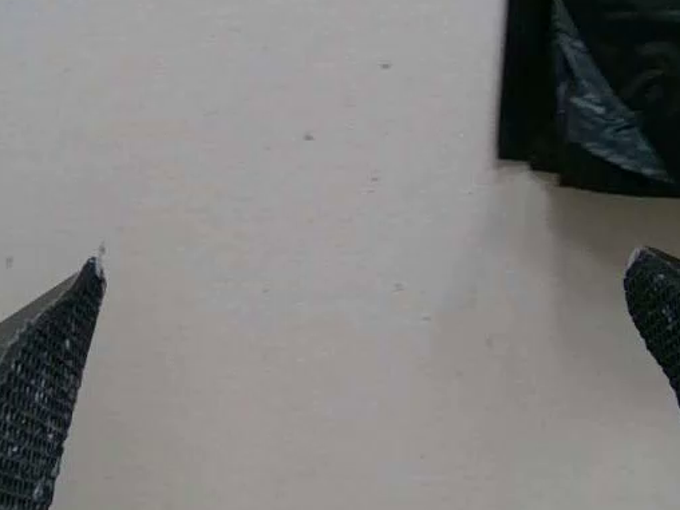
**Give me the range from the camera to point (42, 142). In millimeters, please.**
528

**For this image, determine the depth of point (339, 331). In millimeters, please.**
550

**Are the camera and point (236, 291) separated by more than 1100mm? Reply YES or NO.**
NO

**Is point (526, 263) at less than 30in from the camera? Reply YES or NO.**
YES

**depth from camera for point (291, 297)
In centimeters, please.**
54.6

